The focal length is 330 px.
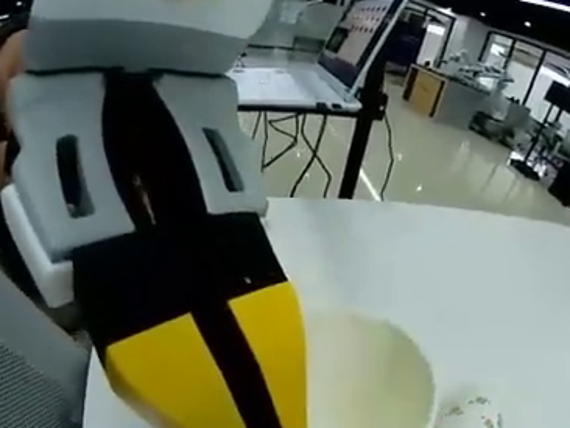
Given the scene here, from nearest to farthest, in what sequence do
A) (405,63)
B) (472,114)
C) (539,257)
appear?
(539,257) → (472,114) → (405,63)

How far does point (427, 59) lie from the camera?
17.477 feet

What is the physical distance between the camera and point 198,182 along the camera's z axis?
90 millimetres

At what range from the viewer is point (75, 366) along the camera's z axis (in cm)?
25.1

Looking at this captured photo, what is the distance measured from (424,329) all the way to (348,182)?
1.538 ft

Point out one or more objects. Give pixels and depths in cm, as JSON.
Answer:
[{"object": "bench", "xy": [556, 352], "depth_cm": 32.4}, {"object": "upright paper cup", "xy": [346, 416], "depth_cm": 10.7}]

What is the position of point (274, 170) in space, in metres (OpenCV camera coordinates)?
(-0.074, -0.307, 2.284)

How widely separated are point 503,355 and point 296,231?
33.5cm

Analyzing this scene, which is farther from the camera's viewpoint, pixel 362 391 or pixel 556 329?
pixel 556 329

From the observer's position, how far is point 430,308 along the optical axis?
0.373 m

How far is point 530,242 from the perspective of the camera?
0.568 metres

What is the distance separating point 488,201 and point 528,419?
2.663 meters

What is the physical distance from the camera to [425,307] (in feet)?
1.228

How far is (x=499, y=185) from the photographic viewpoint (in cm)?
282.3

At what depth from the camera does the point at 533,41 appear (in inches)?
157.56

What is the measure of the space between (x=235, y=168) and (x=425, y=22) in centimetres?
679.0

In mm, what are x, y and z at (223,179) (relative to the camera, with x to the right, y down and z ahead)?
(-19, -11, 98)

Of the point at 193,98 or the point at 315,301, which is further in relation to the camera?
the point at 315,301
